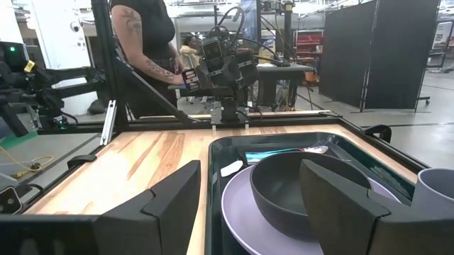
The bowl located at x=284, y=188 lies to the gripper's right.
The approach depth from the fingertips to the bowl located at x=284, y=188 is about 0.209 metres.
